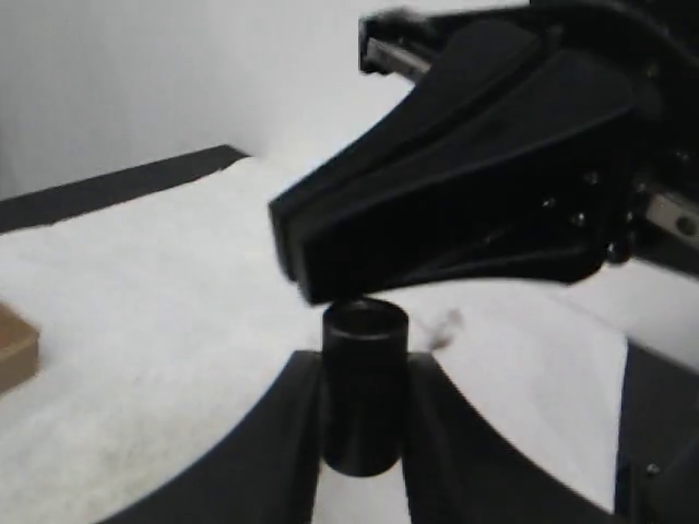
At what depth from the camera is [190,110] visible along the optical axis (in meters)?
0.907

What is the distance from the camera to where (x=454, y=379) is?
1.802 ft

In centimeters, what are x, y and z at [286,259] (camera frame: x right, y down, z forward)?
(-1.4, 0.4, 11.5)

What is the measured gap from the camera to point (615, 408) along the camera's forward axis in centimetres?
58.1

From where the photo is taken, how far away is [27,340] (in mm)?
389

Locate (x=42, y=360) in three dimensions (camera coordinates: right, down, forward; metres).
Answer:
(-0.242, 0.096, 0.427)

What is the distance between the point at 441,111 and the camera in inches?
4.90

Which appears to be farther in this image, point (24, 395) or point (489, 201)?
point (24, 395)

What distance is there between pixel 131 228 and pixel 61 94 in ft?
1.809

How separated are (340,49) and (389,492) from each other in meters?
0.566

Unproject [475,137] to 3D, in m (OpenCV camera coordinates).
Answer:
(0.028, -0.022, 0.119)

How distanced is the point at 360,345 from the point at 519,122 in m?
0.060

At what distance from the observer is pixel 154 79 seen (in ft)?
2.999

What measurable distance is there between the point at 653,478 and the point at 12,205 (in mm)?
704

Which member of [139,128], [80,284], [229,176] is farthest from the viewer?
[139,128]

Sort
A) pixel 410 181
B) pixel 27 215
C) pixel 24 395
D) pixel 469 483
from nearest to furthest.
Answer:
pixel 469 483 < pixel 410 181 < pixel 24 395 < pixel 27 215

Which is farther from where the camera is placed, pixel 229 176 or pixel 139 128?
pixel 139 128

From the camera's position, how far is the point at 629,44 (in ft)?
0.408

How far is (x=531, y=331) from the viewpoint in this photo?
0.672 meters

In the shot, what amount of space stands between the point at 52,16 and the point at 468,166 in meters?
1.075

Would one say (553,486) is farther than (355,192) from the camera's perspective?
No

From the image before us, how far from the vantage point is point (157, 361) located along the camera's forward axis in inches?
18.12

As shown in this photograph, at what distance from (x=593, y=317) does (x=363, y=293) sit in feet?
2.259
